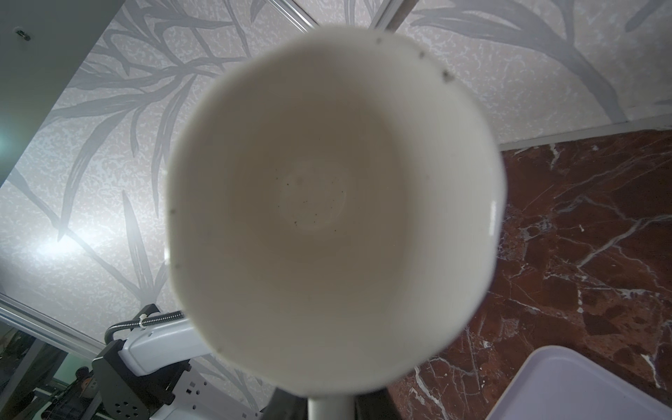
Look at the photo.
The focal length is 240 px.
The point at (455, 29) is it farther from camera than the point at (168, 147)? nope
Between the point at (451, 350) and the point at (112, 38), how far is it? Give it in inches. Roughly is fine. around 39 in
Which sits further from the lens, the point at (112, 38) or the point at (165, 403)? the point at (112, 38)
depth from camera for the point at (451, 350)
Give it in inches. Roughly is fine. around 15 in
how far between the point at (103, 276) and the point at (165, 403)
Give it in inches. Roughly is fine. around 20 in
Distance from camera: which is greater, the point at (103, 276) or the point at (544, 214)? the point at (103, 276)
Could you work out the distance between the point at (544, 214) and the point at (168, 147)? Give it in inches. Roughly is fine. around 33 in
